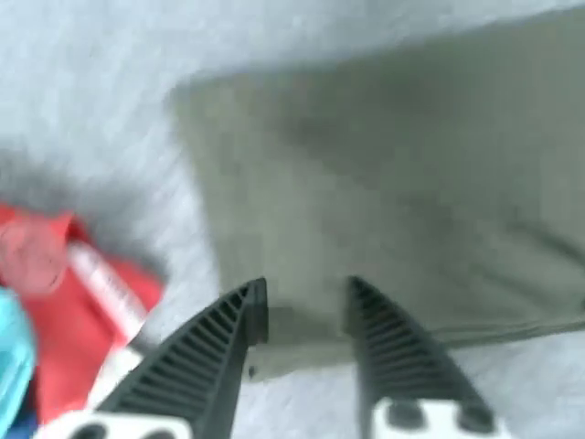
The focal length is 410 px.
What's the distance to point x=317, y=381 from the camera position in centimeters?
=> 22.7
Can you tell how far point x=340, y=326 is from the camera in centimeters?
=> 21.9
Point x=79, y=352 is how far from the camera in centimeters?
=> 16.5
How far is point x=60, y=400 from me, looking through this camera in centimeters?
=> 15.8
